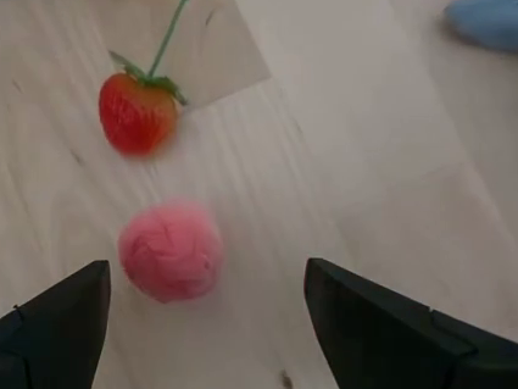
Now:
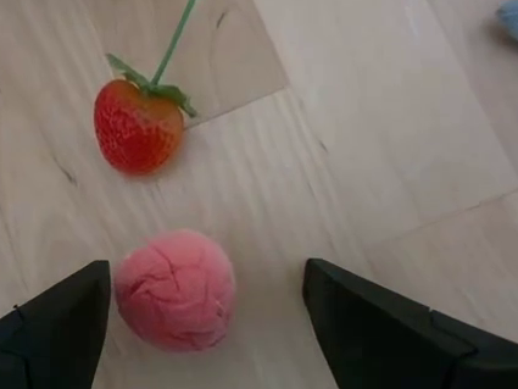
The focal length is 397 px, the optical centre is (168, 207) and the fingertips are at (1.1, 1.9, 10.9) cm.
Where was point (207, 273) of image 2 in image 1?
[195, 231]
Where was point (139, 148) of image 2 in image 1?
[137, 131]
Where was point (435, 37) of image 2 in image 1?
[394, 31]
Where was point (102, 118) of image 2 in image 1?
[106, 107]
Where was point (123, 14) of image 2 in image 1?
[123, 16]
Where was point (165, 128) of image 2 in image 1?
[159, 114]
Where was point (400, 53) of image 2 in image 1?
[364, 46]
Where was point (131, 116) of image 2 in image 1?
[130, 104]
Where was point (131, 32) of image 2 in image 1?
[130, 32]
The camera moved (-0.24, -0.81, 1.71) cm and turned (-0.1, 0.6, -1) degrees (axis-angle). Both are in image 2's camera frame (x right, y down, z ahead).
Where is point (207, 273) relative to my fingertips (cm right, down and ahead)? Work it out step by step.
In image 1: (195, 231)
Lens distortion: small
Corrected for the turn = (195, 231) rotated by (0.1, -0.6, 1) degrees = (190, 231)
Parallax in y = 231 - 273 = -42 px
Pixels from centre = 231 - 207 = 24 px
Depth = (focal length * move down - pixels from centre * move ahead) / parallax = (397 * (-0.81) - 24 * 1.71) / (-42) = (-321.57 - 41.04) / (-42) = -362.61 / (-42) = 8.6 cm
Right of the camera = (x - centre x) * depth / focal length = (207 - 168) * 8.6 / 397 = 0.8 cm
Down from the camera = (y - centre y) * depth / focal length = (273 - 207) * 8.6 / 397 = 1.4 cm
From the fingertips = (right, down, depth) - fingertips = (0.8, 1.4, 8.6) - (1.1, 1.9, 10.9) = (-0.3, -0.5, -2.3) cm
If I closed now, would that point be between the fingertips? maybe
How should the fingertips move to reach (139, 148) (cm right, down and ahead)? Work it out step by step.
In image 1: (137, 131)
Lens distortion: small
Corrected for the turn = (137, 131) rotated by (0.1, -0.6, 1) degrees = (134, 130)
Parallax in y = 130 - 148 = -18 px
Pixels from centre = 130 - 207 = -77 px
Depth = (focal length * move down - pixels from centre * move ahead) / parallax = (397 * (-0.81) - (-77) * 1.71) / (-18) = (-321.57 - (-131.67)) / (-18) = -189.9 / (-18) = 10.6 cm
Right of the camera = (x - centre x) * depth / focal length = (139 - 168) * 10.6 / 397 = -0.8 cm
Down from the camera = (y - centre y) * depth / focal length = (148 - 207) * 10.6 / 397 = -1.6 cm
From the fingertips = (right, down, depth) - fingertips = (-0.8, -1.6, 10.6) - (1.1, 1.9, 10.9) = (-1.9, -3.5, -0.3) cm
If I closed now, would that point be between the fingertips? no
